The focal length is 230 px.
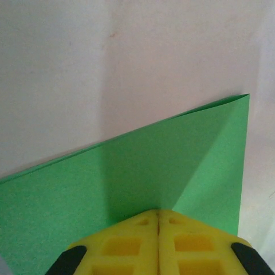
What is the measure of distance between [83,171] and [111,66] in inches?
1.26

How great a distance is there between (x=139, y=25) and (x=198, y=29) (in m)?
0.022

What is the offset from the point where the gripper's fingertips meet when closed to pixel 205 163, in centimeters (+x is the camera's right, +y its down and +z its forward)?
(2.1, -2.3, 0.3)

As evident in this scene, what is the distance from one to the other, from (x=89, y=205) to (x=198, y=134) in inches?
1.89

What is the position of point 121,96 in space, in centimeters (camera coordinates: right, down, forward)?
(-0.5, -1.2, 6.7)

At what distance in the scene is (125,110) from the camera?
6.9 centimetres

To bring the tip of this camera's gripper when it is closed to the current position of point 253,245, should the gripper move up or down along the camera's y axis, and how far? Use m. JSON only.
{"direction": "down", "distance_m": 0.043}

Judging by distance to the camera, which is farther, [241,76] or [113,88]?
[241,76]

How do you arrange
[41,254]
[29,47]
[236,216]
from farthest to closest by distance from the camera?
1. [236,216]
2. [41,254]
3. [29,47]

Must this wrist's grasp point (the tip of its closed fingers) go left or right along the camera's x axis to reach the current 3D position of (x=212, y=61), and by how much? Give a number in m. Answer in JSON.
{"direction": "right", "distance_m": 0.018}

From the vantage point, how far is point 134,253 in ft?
0.228

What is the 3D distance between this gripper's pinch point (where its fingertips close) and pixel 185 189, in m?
0.017

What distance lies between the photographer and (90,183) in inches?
2.85

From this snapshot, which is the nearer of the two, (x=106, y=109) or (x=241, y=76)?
(x=106, y=109)

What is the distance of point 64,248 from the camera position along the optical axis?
0.252 ft

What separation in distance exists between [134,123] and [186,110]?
0.021 m

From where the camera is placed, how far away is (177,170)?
89 millimetres

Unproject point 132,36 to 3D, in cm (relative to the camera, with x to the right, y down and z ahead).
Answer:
(-0.1, -2.8, 6.2)

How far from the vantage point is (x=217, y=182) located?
0.106 meters

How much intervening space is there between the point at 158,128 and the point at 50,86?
0.120 feet

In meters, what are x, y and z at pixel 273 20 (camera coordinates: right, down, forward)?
(0.055, -0.048, 0.086)

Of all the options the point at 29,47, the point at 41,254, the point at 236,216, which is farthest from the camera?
the point at 236,216

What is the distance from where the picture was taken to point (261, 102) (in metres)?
0.101

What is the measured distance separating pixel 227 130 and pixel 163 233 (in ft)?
0.173

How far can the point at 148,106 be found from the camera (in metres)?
0.073

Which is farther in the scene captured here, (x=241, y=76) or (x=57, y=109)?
(x=241, y=76)

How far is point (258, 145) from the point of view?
113 millimetres
